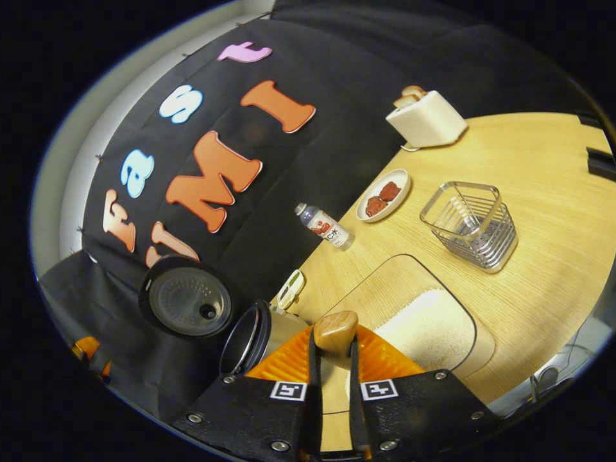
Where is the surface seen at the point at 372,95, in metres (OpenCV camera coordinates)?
(0.248, -0.658, 0.662)

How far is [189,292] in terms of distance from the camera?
0.40 m

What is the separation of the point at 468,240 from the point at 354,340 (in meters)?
0.16

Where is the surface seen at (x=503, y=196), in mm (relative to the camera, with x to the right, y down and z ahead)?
(322, -71, 222)

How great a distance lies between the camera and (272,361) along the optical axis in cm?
9.1

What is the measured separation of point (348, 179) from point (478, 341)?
75.5 cm

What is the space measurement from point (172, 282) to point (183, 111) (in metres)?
0.80

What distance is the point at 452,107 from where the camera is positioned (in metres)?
0.36

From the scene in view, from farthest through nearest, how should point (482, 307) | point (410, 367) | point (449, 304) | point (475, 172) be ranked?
point (475, 172) > point (449, 304) > point (482, 307) > point (410, 367)

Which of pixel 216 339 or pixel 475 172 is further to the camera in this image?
pixel 216 339

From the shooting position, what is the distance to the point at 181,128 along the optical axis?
0.65 m

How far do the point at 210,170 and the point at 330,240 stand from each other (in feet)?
1.86

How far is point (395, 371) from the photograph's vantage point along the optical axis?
0.07m

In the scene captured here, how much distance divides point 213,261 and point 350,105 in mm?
958

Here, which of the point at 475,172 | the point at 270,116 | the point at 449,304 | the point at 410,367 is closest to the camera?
the point at 410,367

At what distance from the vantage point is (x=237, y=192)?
76.8 centimetres

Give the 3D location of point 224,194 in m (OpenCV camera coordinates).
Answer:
(-0.335, -0.165, 0.761)

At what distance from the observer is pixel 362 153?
0.76 metres

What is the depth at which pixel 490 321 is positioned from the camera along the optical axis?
0.481 ft

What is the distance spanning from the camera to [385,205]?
540 millimetres

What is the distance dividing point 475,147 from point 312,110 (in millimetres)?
606

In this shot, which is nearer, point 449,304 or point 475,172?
point 449,304

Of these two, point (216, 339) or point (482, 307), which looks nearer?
point (482, 307)
